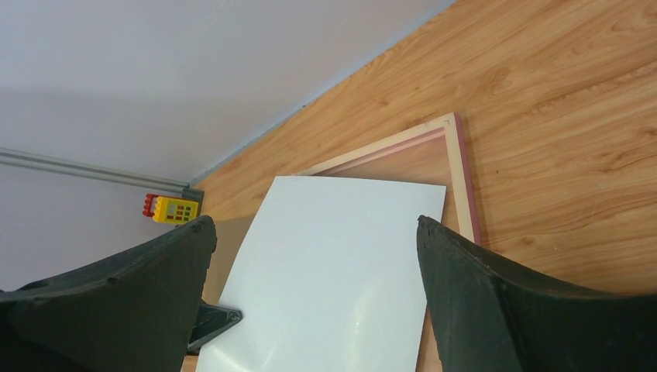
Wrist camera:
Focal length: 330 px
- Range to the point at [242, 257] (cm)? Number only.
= 54.0
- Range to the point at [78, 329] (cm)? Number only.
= 6.8
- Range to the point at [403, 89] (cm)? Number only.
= 49.4
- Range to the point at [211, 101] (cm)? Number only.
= 64.1
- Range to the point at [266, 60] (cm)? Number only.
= 54.7
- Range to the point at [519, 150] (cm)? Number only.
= 36.4
